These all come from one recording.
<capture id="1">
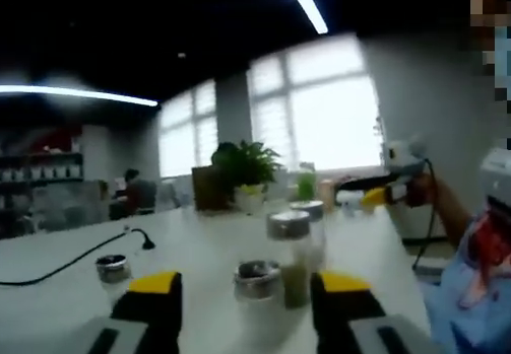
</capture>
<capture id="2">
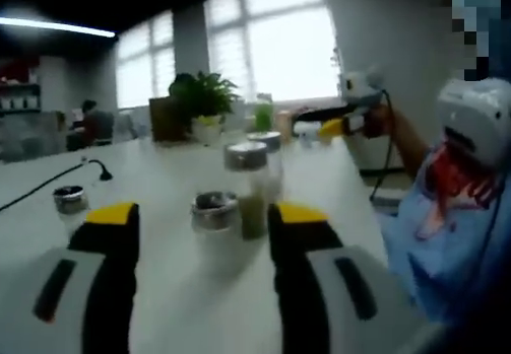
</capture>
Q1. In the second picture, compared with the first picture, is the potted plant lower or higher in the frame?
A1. higher

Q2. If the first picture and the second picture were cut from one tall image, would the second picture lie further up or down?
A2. down

